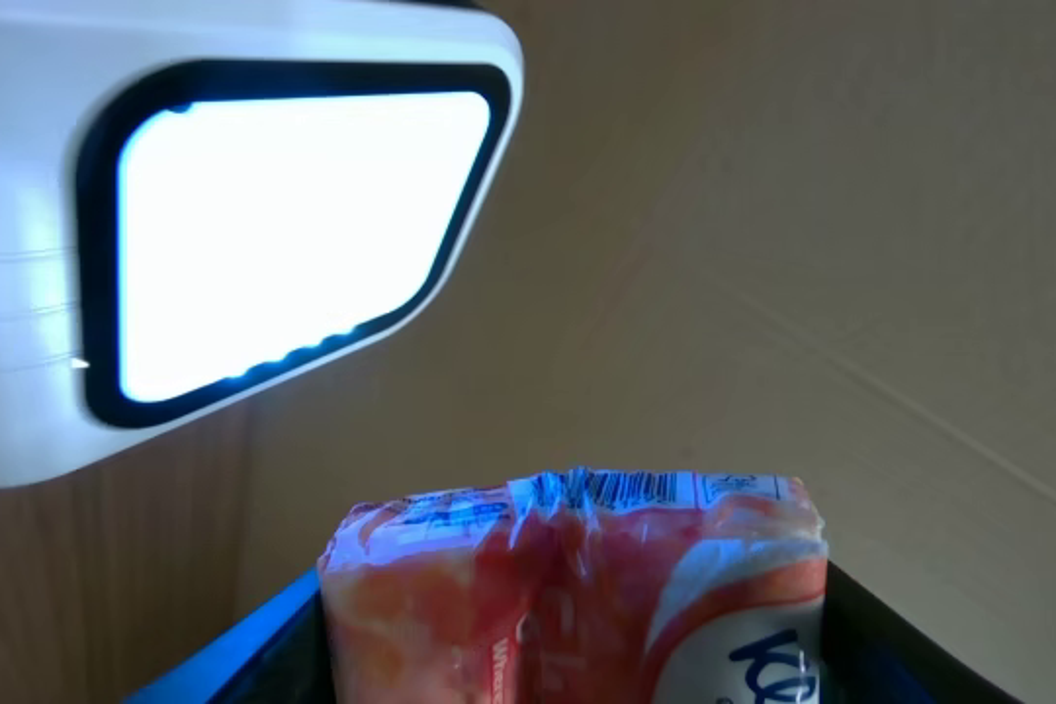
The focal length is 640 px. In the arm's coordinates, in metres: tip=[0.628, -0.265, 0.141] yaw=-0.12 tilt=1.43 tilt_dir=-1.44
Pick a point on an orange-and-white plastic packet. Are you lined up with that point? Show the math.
Orange-and-white plastic packet: at (577, 575)
Going straight down, the gripper lands at: (71, 305)
Offset right in the image ~ 0.009 m
Offset up in the image ~ 0.017 m, ignoring height (the point only appears below the landing spot because of the viewpoint)
Image right, in the arm's axes = (cos(yaw), sin(yaw)) = (cos(-0.12), sin(-0.12)) = (0.993, -0.120)
Image up, in the arm's axes = (-sin(yaw), cos(yaw)) = (0.120, 0.993)
Move = offset right * image right + offset up * image up = 0.009 * (0.993, -0.120) + 0.017 * (0.120, 0.993) = (0.011, 0.016) m
Target = tip + move = (0.628, -0.265) + (0.011, 0.016) = (0.639, -0.249) m
Distance to move = sqrt(0.011**2 + 0.016**2) = 0.019 m
Lined up (within 0.02 m)? 0.019 < 0.02, so yes
